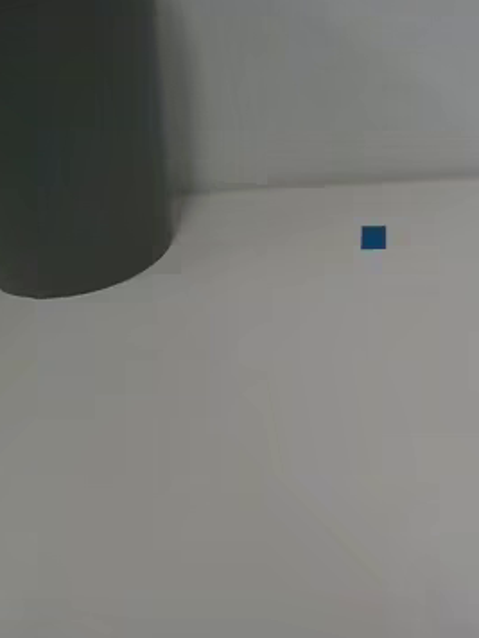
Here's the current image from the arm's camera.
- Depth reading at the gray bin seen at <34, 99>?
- 18.0 inches.
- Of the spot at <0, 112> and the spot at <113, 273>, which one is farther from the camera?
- The spot at <113, 273>.
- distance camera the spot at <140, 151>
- 20.2 inches.
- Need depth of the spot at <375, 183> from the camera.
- 25.4 inches.
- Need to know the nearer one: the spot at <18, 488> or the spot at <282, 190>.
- The spot at <18, 488>.
